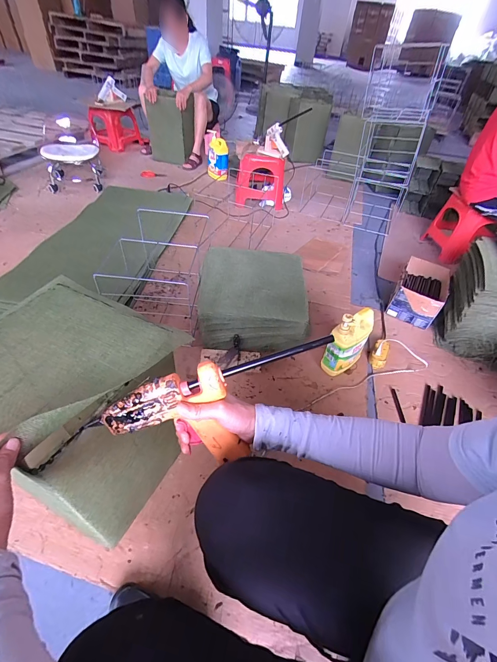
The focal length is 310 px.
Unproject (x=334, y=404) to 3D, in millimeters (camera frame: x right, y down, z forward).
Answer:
(263, 224, 944)

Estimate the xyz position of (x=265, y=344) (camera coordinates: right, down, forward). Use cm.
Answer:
(5.8, 4.8, 106.5)

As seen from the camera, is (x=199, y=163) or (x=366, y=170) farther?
(x=199, y=163)

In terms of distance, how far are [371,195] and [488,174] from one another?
2.597 feet

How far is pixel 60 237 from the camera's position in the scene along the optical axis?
1384 mm

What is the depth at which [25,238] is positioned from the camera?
4.701 feet

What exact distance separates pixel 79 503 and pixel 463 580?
0.488 m

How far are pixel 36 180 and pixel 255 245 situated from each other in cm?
140.1

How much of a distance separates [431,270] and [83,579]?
1521mm

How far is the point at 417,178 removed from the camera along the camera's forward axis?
196.1cm

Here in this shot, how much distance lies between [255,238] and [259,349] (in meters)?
0.724

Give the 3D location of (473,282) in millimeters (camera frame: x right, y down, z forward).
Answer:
(758, -163, 1044)

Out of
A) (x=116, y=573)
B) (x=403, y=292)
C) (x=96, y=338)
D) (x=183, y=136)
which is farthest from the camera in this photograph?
(x=183, y=136)

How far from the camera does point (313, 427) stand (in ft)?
1.353

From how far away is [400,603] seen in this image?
0.276m

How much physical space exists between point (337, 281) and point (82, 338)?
1154 mm

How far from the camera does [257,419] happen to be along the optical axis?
0.407m

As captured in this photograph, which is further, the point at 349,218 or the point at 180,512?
the point at 349,218

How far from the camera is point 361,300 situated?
1333mm

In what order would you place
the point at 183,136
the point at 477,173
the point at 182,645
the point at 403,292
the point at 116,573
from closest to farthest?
1. the point at 182,645
2. the point at 116,573
3. the point at 403,292
4. the point at 477,173
5. the point at 183,136

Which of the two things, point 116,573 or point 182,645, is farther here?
point 116,573

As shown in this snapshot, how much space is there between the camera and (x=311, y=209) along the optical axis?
1.908 m

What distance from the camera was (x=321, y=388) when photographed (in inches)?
38.61
